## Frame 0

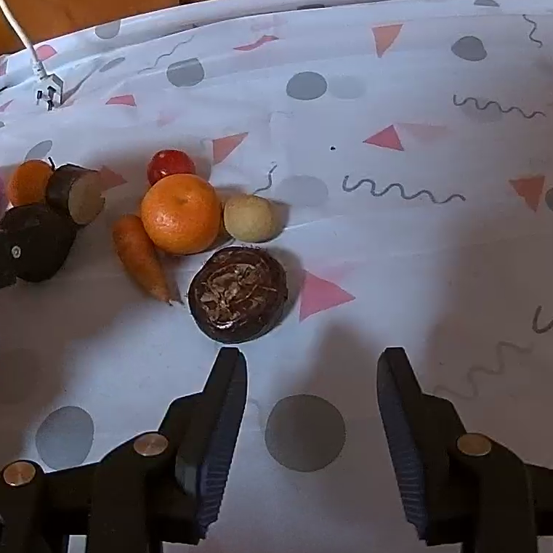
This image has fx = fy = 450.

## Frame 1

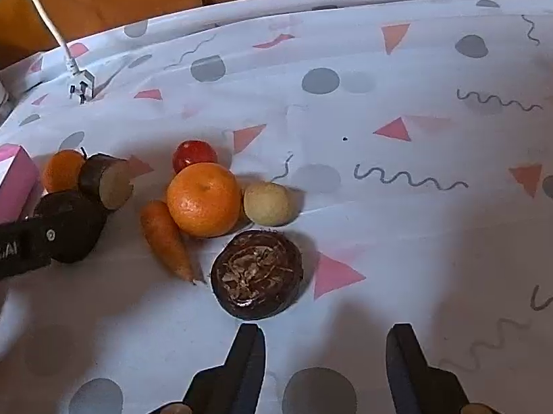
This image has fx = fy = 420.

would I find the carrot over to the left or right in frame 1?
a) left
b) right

a

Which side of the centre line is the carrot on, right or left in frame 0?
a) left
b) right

a

